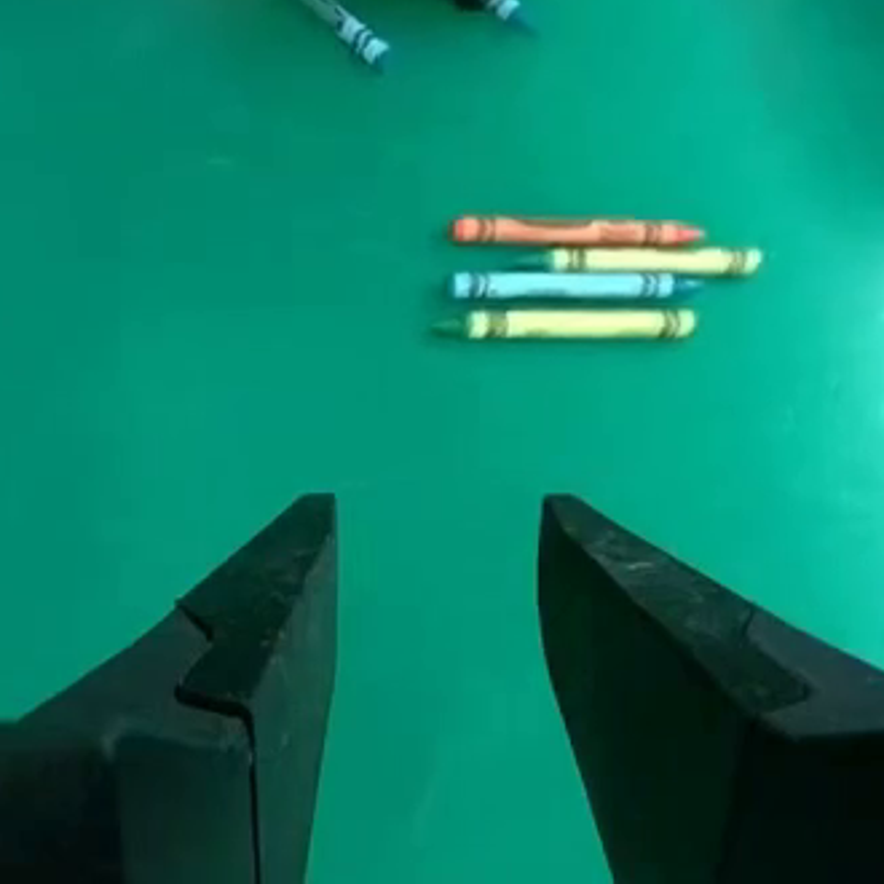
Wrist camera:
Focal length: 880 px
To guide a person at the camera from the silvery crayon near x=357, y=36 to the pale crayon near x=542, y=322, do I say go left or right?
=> Right.
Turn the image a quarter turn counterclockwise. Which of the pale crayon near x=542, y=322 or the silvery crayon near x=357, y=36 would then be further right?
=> The pale crayon.
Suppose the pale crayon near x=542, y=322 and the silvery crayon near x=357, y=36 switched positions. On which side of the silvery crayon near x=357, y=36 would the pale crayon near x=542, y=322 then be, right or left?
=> Left.
